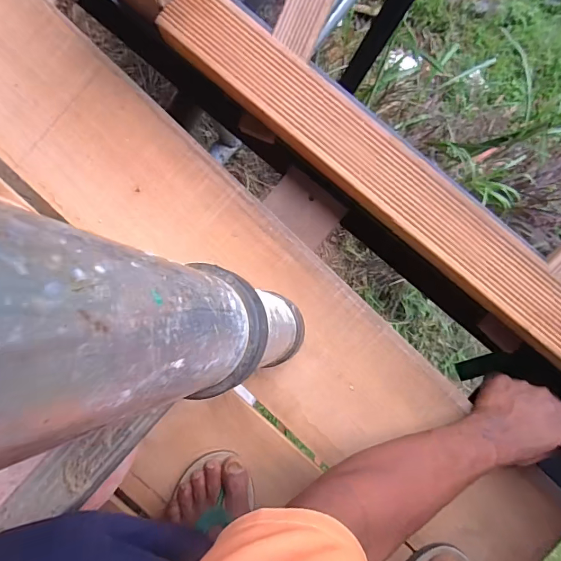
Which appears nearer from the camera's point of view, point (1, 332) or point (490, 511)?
point (1, 332)

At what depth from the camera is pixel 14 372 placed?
84mm

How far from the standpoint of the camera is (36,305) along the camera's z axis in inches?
3.52

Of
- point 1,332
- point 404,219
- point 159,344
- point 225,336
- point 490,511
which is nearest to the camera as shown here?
point 1,332

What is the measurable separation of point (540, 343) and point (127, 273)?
0.474m

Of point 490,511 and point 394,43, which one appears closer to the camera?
point 490,511

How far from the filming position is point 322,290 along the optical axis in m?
0.506

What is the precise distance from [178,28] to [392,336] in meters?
0.428

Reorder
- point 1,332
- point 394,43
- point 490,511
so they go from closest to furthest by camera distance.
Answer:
point 1,332 < point 490,511 < point 394,43

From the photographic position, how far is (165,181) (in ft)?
1.629

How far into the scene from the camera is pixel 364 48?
1.833 metres

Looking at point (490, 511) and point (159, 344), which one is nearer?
point (159, 344)

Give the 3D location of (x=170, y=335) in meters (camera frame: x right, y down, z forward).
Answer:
(-0.042, 0.020, 0.153)

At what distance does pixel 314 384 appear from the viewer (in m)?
0.511

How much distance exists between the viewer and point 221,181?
1.634ft

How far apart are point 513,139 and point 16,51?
2.645m

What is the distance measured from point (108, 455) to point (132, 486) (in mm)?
291

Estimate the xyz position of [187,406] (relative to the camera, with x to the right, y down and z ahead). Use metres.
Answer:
(-0.118, 0.157, 0.511)

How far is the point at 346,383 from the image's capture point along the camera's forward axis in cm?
51.1

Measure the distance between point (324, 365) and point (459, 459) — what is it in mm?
174

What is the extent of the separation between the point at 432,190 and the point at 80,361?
42.9 centimetres

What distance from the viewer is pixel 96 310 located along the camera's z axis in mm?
110

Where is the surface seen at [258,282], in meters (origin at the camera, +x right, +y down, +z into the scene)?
(-0.029, 0.002, 0.506)
